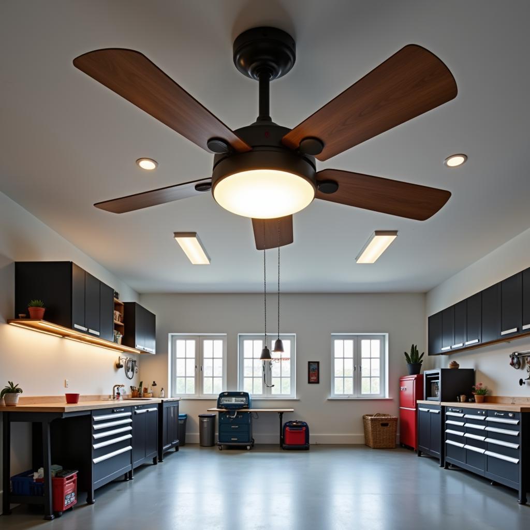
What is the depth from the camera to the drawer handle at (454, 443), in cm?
680.9
